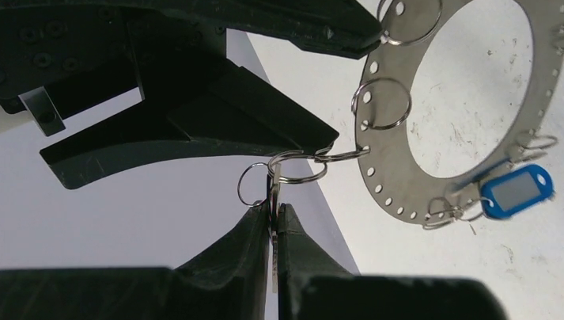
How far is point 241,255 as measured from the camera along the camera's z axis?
8.7 centimetres

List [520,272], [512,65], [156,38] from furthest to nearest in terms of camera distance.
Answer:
[520,272] → [512,65] → [156,38]

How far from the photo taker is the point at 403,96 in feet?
0.47

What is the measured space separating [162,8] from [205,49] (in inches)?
2.88

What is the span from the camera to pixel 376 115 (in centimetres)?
14.3

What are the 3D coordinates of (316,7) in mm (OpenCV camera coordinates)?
(10, -46, 104)

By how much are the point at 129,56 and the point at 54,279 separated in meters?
0.13

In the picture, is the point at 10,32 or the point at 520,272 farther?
the point at 520,272

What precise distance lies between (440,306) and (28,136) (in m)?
0.79

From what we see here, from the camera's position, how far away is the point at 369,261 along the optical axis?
62.3 centimetres

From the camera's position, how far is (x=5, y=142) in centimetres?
62.8

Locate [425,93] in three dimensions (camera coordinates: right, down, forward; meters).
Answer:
(0.152, -0.069, 0.359)

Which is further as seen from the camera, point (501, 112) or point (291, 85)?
point (291, 85)

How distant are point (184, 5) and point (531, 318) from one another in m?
0.41

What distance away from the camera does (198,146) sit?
149 millimetres

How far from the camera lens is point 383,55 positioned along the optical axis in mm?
135

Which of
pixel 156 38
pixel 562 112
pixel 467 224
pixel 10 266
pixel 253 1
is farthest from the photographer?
pixel 10 266

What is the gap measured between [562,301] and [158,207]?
0.63 m

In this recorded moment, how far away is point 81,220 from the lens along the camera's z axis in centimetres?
63.4

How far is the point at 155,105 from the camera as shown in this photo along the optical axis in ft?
0.50

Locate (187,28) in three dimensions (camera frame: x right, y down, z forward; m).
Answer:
(-0.042, -0.058, 0.154)

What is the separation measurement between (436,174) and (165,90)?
1.063ft

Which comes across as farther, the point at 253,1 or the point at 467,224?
the point at 467,224
